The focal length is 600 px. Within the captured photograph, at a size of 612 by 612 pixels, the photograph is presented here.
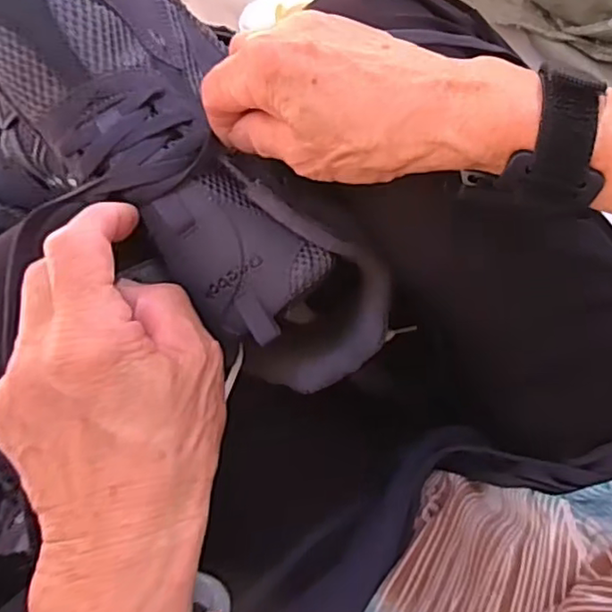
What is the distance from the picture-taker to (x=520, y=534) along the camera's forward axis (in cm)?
31.8

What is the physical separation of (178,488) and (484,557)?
163 millimetres

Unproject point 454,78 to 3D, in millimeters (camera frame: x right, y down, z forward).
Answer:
(52, -82, 197)

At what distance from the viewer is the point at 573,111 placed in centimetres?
18.1

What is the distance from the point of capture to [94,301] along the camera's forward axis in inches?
9.73

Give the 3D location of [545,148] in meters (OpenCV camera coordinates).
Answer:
(0.081, -0.053, 0.186)

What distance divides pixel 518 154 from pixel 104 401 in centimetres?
16.7

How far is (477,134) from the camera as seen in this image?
192mm

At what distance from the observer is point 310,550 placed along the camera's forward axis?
37.0 centimetres

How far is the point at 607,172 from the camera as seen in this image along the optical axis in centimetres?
18.8

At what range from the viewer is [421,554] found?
0.35 meters

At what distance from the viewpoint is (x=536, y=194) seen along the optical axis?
0.21 meters

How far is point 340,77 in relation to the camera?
0.21 m

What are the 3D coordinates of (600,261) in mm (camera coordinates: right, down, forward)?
(156, -22, 293)
